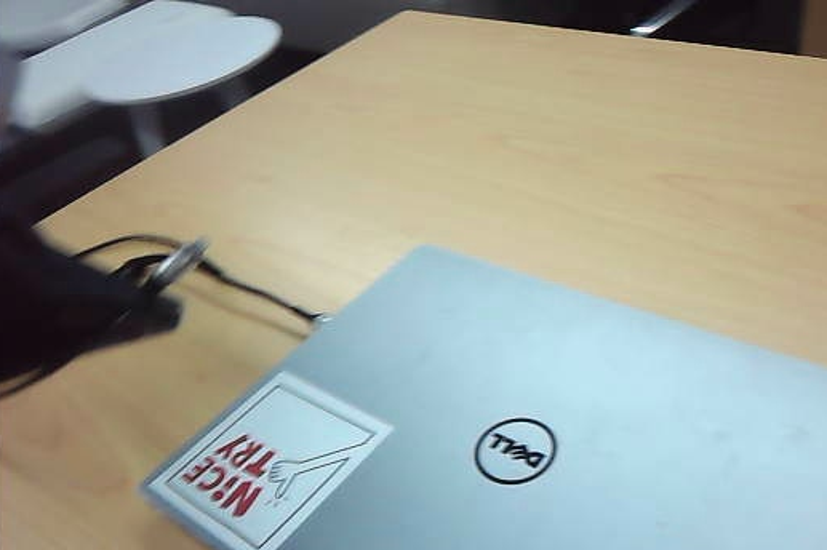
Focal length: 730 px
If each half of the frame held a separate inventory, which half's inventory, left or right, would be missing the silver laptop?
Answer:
left
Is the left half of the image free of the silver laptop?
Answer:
yes
